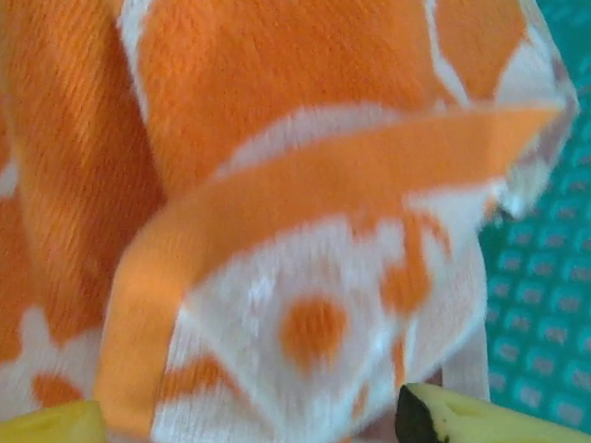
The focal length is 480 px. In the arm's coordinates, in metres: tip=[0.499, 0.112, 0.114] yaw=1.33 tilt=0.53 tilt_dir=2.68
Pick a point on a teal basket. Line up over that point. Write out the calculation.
Teal basket: at (562, 264)
Going straight down, the gripper lands at: (246, 405)
Gap right in the image ≈ 0.107 m
Gap up in the image ≈ 0.027 m
Image right, in the arm's axes = (cos(yaw), sin(yaw)) = (cos(1.33), sin(1.33)) = (0.238, 0.971)
Image up, in the arm's axes = (-sin(yaw), cos(yaw)) = (-0.971, 0.238)
Move = gap right · image right + gap up · image up = 0.107 · (0.238, 0.971) + 0.027 · (-0.971, 0.238) = (-0.001, 0.110) m
New position = tip + move = (0.499, 0.112) + (-0.001, 0.110) = (0.498, 0.222) m
Length of the move = √((-0.001)² + 0.110²) = 0.110 m
Lined up before moving (within 0.02 m)? 0.110 ≥ 0.02, so no
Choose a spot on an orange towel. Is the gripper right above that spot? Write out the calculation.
Orange towel: at (222, 160)
Going straight down, the gripper lands at: (246, 405)
Gap right in the image ≈ -0.004 m
Gap up in the image ≈ 0.050 m
Image right, in the arm's axes = (cos(yaw), sin(yaw)) = (cos(1.33), sin(1.33)) = (0.238, 0.971)
Image up, in the arm's axes = (-sin(yaw), cos(yaw)) = (-0.971, 0.238)
Move = gap right · image right + gap up · image up = -0.004 · (0.238, 0.971) + 0.050 · (-0.971, 0.238) = (-0.050, 0.008) m
New position = tip + move = (0.499, 0.112) + (-0.050, 0.008) = (0.449, 0.120) m
Length of the move = √((-0.050)² + 0.008²) = 0.051 m
Lined up (within 0.02 m)? 0.051 ≥ 0.02, so no
